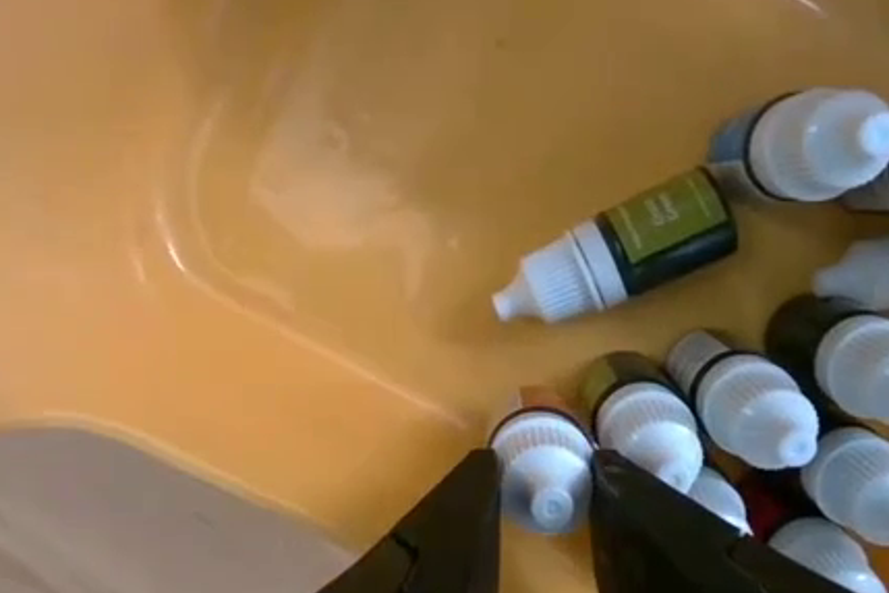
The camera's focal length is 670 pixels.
What's the distance from my viewpoint to the small white-capped bottle seen at [749, 401]? A rough figure will do. Say it as you would aloud. Answer: four inches
